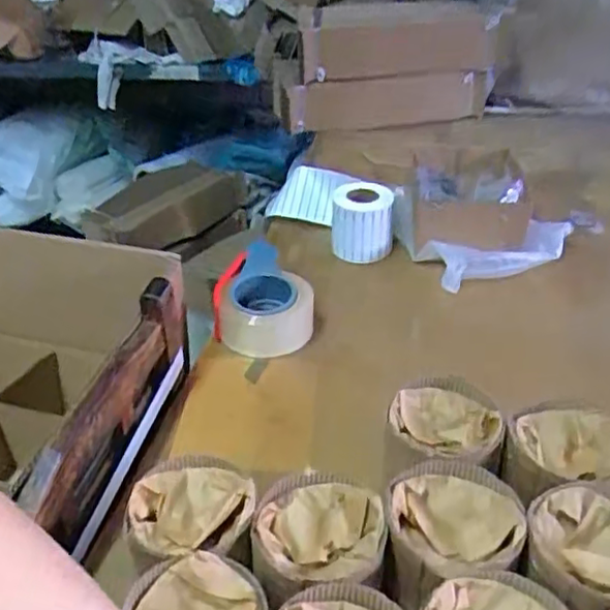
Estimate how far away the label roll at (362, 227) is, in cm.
93.7
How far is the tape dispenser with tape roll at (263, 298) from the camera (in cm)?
84.3
